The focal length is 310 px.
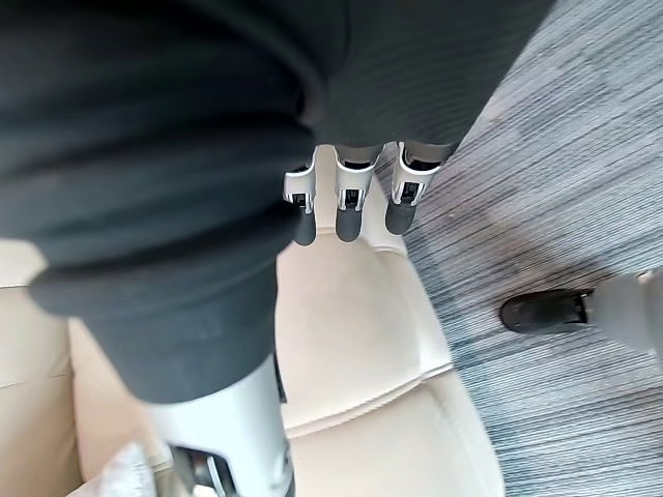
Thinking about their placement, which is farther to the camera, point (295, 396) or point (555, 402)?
point (555, 402)

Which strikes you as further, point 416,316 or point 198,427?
point 416,316

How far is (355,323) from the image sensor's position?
31.4 centimetres

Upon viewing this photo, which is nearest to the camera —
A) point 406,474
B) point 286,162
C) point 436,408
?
point 286,162

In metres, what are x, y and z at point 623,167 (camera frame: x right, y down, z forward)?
(0.451, -0.143, 0.462)

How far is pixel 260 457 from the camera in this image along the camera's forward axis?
7.3 centimetres

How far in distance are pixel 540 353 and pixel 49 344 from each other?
879 millimetres

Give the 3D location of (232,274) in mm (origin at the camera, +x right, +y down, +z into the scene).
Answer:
(-16, 2, 55)

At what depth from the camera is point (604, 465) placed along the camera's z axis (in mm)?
460

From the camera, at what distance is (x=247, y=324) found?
0.201ft

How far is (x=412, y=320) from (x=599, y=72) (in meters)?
0.495

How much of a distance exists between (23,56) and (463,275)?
61.3 centimetres

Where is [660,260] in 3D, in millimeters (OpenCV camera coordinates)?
(481, -3, 435)

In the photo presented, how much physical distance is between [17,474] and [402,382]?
64.9 cm

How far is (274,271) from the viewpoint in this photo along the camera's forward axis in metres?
0.067

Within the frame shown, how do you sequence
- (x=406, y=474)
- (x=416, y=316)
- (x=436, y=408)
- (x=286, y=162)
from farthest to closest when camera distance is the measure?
(x=416, y=316) > (x=436, y=408) > (x=406, y=474) > (x=286, y=162)

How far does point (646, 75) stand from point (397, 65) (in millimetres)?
653

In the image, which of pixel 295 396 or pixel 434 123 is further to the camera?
pixel 295 396

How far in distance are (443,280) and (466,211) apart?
0.132 metres

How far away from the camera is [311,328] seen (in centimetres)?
30.0

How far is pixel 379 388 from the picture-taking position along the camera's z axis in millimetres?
296

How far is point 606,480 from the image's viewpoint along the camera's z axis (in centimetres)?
45.7

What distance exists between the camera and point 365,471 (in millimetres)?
266
